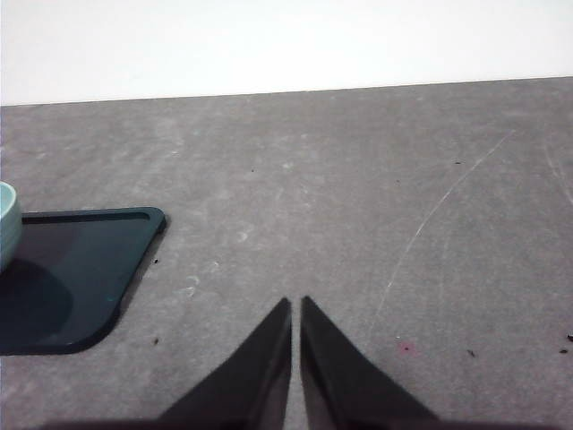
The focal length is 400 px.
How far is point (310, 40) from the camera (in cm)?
63.0
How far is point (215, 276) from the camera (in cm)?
31.0
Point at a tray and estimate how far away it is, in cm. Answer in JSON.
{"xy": [64, 282], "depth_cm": 31.3}
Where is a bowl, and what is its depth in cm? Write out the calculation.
Location: (11, 215)
Opposite edges: (11, 185), (11, 259)
Size in pixels = 259 − 185 = 74 px
Real size ≈ 6.0 cm
Depth = focal length × real size ÷ size in pixels = 400 × 6.0 ÷ 74 = 32.4 cm
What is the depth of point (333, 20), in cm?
61.3
